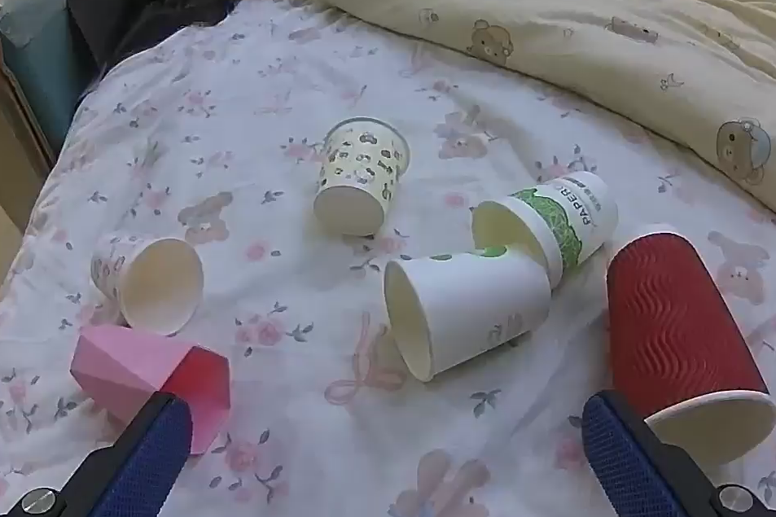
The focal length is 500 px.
Camera-to-bear-print cup seen at (x=361, y=179) range in metres? Tell me briefly.
I'd estimate 0.350 metres.

Camera-to-pink faceted cup seen at (x=145, y=368) range in metres? Tell me briefly.
I'd estimate 0.248 metres.

Camera-to-cream bear-print duvet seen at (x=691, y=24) range in metres? Tell me briefly.
I'd estimate 0.443 metres.

Camera-to-cartoon-print cup seen at (x=151, y=278) range in metres? Tell me briefly.
I'd estimate 0.315 metres.

Camera-to-red ribbed cup seen at (x=684, y=340) range in metres? Tell me briefly.
I'd estimate 0.206 metres.

Camera-to-green-banded paper cup seen at (x=550, y=224) range in metres? Tell me briefly.
I'd estimate 0.287 metres.

Estimate the bear-print cup seen at (x=361, y=179)'s real width, not how big it looks in the image. (Unit: metres) Tell me briefly.
That'd be about 0.058 metres.

How long is the bear-print cup seen at (x=361, y=179) physically in metres? Tell me briefly.
Roughly 0.093 metres.

